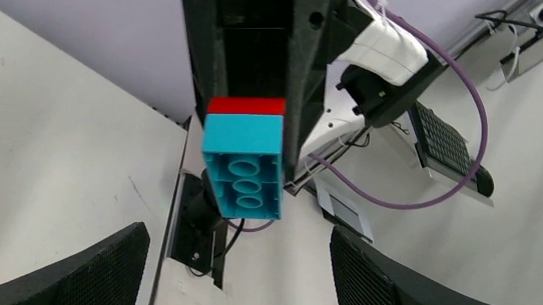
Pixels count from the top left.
> Are the gripper fingertips closer than 70 mm to the teal brick located at (244, 168)? Answer yes or no.
yes
